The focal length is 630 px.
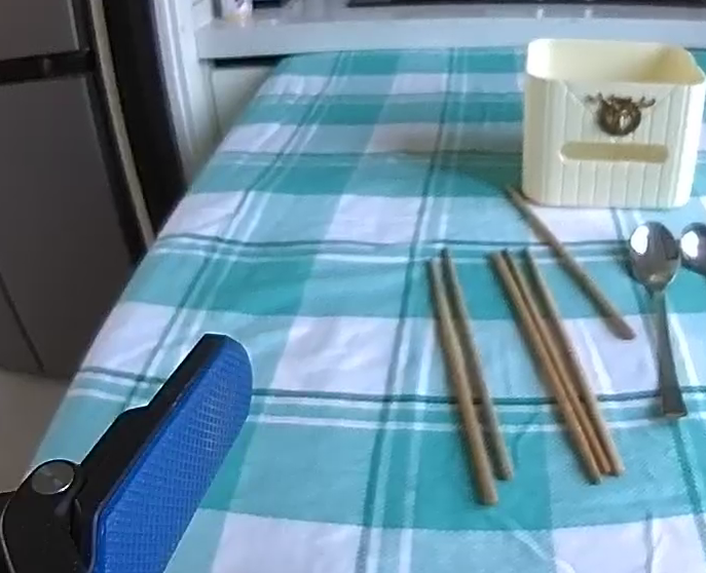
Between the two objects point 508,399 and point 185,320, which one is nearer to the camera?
point 508,399

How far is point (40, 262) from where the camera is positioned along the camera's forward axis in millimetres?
1270

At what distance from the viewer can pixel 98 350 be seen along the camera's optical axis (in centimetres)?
46.9

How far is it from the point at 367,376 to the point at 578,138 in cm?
27.7

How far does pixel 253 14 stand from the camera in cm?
103.7

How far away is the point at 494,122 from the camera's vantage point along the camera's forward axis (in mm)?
724

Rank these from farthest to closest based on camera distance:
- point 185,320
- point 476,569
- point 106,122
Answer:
point 106,122 > point 185,320 > point 476,569

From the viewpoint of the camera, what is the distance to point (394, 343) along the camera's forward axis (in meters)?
0.45

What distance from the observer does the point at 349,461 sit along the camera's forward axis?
36.9 centimetres

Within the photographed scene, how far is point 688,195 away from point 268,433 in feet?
1.42

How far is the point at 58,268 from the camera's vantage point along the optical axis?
126.8cm

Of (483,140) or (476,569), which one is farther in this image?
(483,140)

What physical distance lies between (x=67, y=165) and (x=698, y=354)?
109.4 centimetres

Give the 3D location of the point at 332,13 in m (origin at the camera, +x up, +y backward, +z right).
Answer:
(0.443, -0.983, -0.048)

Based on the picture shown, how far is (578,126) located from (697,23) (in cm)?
56.1

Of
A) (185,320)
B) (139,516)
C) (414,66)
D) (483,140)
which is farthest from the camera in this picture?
(414,66)

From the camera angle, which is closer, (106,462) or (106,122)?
(106,462)

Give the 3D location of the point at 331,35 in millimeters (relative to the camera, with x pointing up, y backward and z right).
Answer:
(393, -958, -45)

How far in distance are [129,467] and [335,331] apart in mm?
380

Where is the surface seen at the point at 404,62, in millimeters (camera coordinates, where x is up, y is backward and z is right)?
(337, -917, 71)

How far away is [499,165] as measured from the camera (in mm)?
637

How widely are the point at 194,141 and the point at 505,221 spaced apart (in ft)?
2.18

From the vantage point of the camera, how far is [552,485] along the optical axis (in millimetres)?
333
